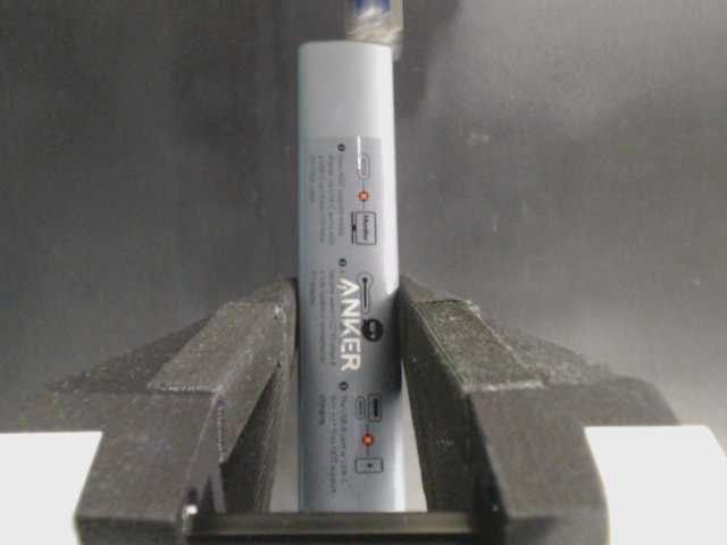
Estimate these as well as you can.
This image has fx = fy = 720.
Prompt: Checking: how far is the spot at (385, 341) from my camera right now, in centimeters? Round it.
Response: It's roughly 16 cm from the lens.

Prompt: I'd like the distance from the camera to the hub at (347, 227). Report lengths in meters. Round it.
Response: About 0.16 m.

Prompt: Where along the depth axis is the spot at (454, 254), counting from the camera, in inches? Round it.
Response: Looks like 9 in.

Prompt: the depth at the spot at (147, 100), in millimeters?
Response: About 245 mm.

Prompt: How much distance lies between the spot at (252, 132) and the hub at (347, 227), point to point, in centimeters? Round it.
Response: About 10 cm, straight-line.

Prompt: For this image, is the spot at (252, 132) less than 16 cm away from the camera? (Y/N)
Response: N.

